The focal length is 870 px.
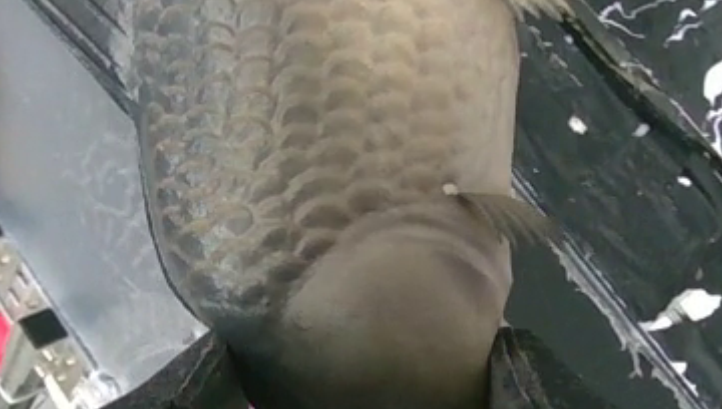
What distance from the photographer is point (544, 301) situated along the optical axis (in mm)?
397

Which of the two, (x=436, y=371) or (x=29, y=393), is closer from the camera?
(x=436, y=371)

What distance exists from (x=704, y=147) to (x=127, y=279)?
44.1 cm

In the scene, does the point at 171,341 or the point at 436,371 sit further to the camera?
the point at 171,341

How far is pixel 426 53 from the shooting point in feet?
0.409

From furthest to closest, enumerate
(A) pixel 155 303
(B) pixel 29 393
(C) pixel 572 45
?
(B) pixel 29 393
(A) pixel 155 303
(C) pixel 572 45

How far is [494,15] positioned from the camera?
5.19 inches

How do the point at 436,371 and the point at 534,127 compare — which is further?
the point at 534,127

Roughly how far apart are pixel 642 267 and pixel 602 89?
0.077 meters

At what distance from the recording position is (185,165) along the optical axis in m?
0.127

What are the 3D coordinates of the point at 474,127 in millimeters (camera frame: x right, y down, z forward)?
(17, -11, 128)

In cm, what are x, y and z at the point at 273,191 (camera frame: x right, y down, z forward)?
(-1.2, -0.2, 12.3)

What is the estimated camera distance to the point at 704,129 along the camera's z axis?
1.071 feet

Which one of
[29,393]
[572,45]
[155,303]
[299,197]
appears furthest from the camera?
[29,393]

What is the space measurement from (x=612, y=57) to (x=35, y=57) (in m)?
0.445

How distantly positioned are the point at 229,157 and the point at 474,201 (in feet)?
0.117

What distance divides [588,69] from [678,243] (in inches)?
3.16

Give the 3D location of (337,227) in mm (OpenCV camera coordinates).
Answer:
(-3, 3, 123)

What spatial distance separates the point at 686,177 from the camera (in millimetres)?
338

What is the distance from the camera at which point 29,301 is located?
0.743 m

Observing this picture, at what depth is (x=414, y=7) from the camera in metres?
0.124

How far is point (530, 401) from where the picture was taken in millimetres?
103
